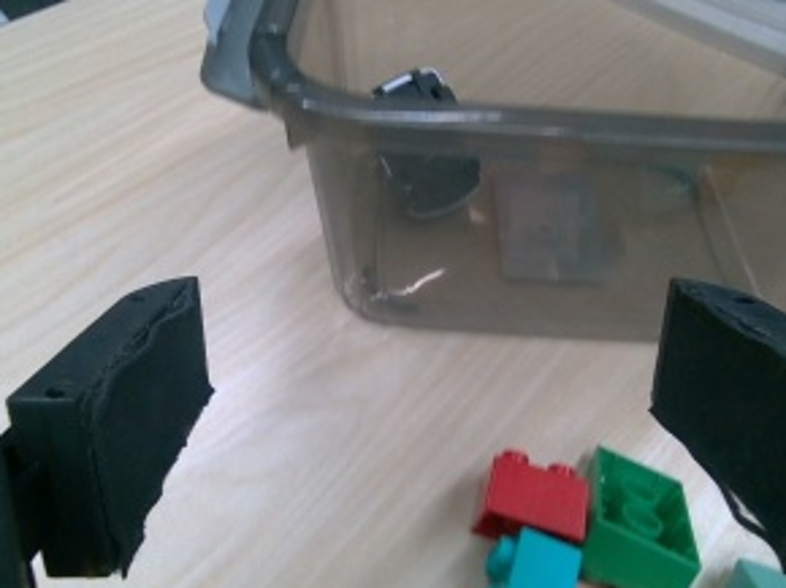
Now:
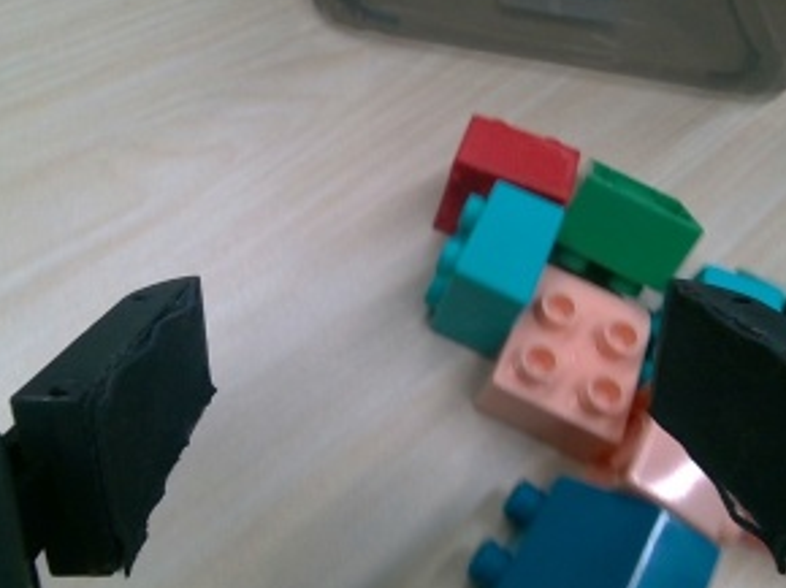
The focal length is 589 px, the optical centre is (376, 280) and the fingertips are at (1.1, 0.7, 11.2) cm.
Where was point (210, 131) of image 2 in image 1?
[272, 450]
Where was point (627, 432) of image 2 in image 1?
out of view
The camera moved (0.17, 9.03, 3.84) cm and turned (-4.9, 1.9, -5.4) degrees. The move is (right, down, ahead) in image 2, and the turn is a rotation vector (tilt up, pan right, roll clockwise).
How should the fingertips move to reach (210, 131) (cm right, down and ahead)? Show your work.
Same point in image 1: (272, 450)
Lens distortion: small
With the camera's turn undone = (272, 450) rotated by (4.9, -1.9, 5.4) degrees = (241, 386)
Shift in y = 386 − 131 = 255 px
Pixels from centre = 386 − 280 = 106 px
Depth = (focal length × move down − pixels from centre × move ahead) / shift = (589 × 9.03 − 106 × 3.84) / 255 = (5318.67 − 407.04) / 255 = 4911.63 / 255 = 19.3 cm
Right of the camera = (x − centre x) × depth / focal length = (210 − 376) × 19.3 / 589 = -5.4 cm
Down from the camera = (y − centre y) × depth / focal length = (131 − 280) × 19.3 / 589 = -4.9 cm
Offset = (right, down, depth) − fingertips = (-5.4, -4.9, 19.3) − (1.1, 0.7, 11.2) = (-6.5, -5.6, 8.1) cm
Between the fingers? no
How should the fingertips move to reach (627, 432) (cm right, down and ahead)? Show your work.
Same point in image 1: out of view, so can't triangulate
Depth by eye ≈ 13.4 cm
Right of the camera = (x − centre x) × depth / focal length = (627 − 376) × 13.4 / 589 = 5.7 cm
Down from the camera = (y − centre y) × depth / focal length = (432 − 280) × 13.4 / 589 = 3.5 cm
Offset = (right, down, depth) − fingertips = (5.7, 3.5, 13.4) − (1.1, 0.7, 11.2) = (4.6, 2.8, 2.2) cm
Between the fingers? no
